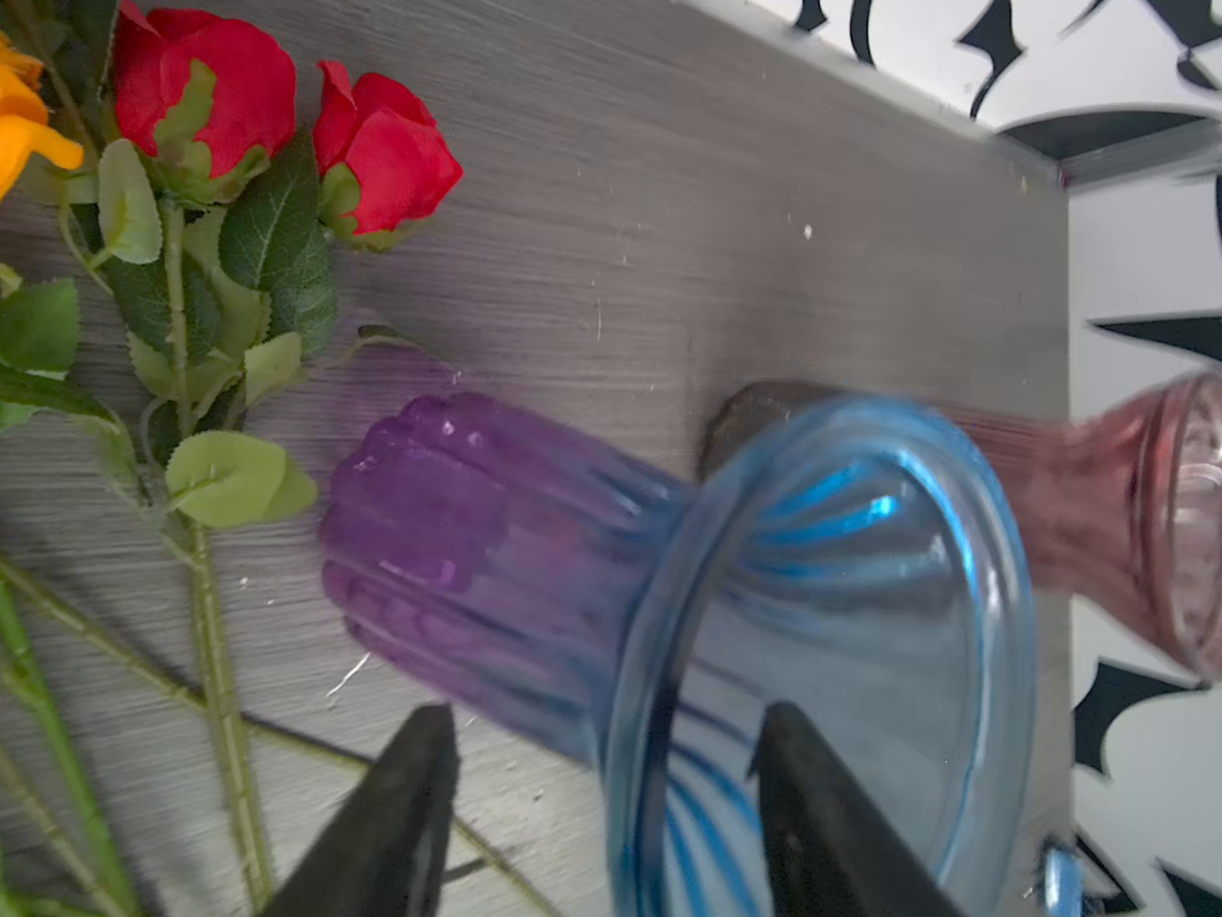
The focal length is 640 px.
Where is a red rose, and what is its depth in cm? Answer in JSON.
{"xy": [378, 136], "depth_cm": 22.1}
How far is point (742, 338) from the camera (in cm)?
39.5
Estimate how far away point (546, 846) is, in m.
0.309
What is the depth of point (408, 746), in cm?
8.2
